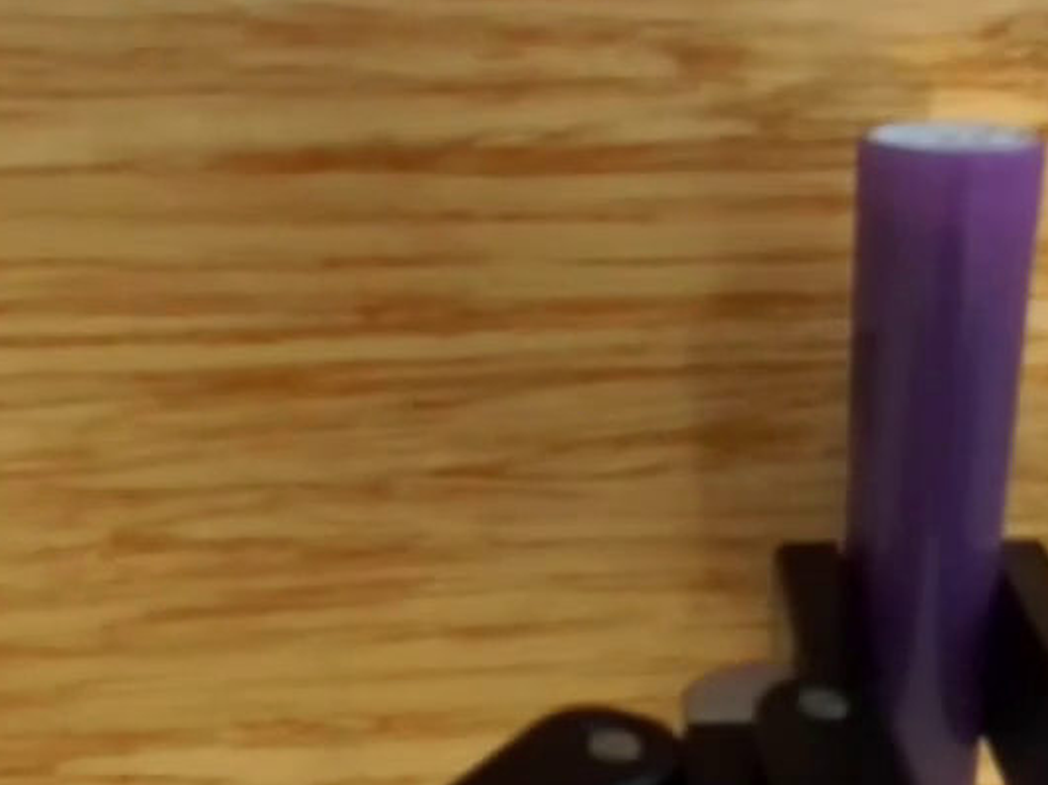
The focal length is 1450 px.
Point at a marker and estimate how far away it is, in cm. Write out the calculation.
Location: (948, 337)
Opposite edges: (850, 465), (1008, 476)
Apparent span = √((1008 - 850)² + (476 - 465)²) = 158 px
True span ≈ 1.6 cm
Depth = focal length · true span / apparent span = 1450 · 1.6 / 158 = 14.7 cm
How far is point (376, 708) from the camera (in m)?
0.178
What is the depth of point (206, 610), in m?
0.169
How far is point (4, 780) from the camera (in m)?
0.171
